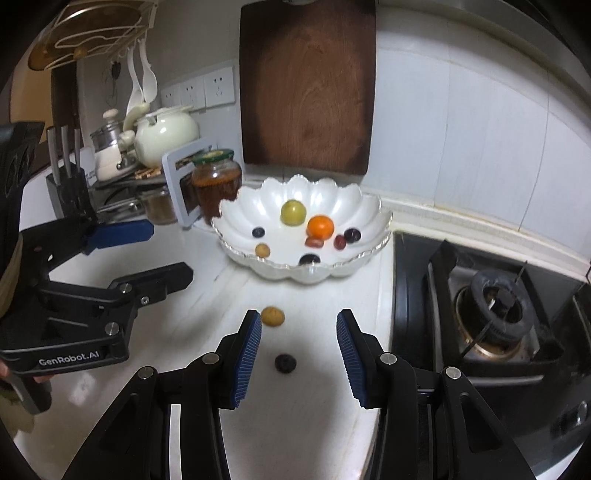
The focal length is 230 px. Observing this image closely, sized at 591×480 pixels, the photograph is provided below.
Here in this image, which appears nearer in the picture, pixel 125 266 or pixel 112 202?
pixel 125 266

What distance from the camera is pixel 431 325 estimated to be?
245 millimetres

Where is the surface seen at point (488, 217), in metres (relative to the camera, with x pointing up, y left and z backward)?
(0.082, -0.425, -0.373)

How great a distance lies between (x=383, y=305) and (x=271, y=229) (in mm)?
240

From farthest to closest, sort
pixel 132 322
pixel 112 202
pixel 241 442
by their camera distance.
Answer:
pixel 112 202
pixel 241 442
pixel 132 322

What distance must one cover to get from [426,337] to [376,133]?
36.1 centimetres

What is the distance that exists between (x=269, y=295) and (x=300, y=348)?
0.299 feet

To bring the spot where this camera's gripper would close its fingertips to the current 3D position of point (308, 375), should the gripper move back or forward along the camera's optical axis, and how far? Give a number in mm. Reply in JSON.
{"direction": "forward", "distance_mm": 83}

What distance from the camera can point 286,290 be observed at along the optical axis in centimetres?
31.0

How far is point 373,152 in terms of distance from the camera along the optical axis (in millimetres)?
400

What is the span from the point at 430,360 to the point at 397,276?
0.474 ft

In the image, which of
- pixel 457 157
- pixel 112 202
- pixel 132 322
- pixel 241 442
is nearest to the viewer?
pixel 132 322

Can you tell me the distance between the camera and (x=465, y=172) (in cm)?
34.7

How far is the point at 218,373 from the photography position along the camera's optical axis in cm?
7.2

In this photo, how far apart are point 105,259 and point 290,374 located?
46.4cm

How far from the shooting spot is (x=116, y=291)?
0.275ft

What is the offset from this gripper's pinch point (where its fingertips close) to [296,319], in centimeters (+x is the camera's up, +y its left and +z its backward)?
(-4.3, 0.4, -14.2)

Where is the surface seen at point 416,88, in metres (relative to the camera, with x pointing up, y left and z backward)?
(0.301, -0.213, -0.290)

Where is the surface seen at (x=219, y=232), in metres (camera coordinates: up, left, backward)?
(0.032, 0.114, -0.313)

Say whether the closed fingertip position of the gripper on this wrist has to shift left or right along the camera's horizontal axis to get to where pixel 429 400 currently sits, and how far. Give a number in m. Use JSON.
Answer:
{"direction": "right", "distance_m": 0.048}

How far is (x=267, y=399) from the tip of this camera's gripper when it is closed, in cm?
12.8

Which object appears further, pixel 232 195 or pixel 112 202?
pixel 112 202

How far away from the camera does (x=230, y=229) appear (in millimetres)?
362

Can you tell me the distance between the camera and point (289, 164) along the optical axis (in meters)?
0.44

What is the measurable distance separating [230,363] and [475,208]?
527 millimetres

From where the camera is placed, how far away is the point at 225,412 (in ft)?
0.58

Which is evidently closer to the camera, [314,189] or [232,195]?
[232,195]
